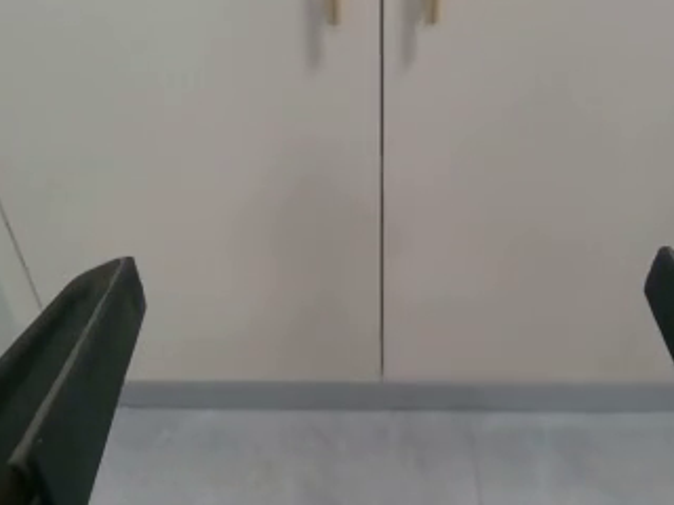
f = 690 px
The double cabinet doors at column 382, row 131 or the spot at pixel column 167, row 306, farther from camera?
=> spot at pixel column 167, row 306
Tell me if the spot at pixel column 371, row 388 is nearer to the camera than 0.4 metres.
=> No
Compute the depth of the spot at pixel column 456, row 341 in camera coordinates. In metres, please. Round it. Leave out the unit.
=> 0.83
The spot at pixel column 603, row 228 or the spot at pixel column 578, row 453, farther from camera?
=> spot at pixel column 578, row 453
